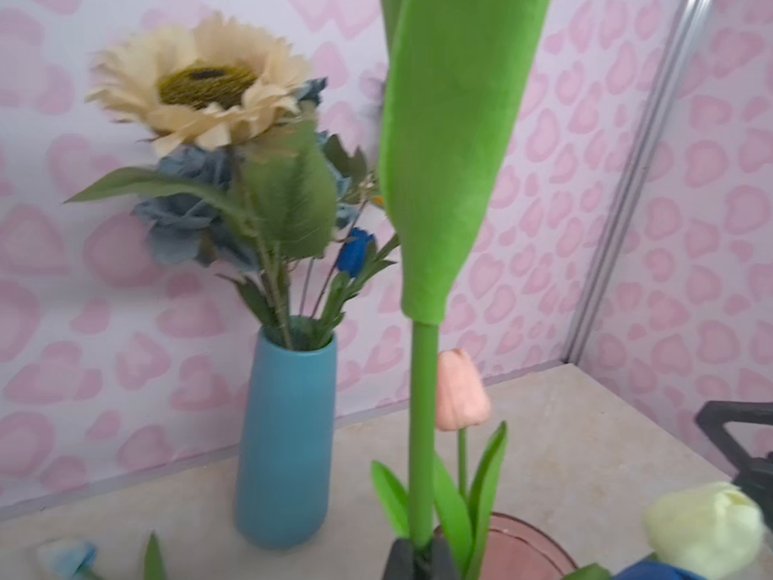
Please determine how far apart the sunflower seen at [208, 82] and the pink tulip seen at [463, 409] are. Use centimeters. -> 20.0 cm.
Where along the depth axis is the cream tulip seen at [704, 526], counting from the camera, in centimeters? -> 18.3 cm.
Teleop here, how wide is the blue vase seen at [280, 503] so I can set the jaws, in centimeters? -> 8.3 cm.
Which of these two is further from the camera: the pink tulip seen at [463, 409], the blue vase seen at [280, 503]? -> The blue vase.
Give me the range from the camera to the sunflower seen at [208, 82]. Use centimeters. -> 22.2 cm.
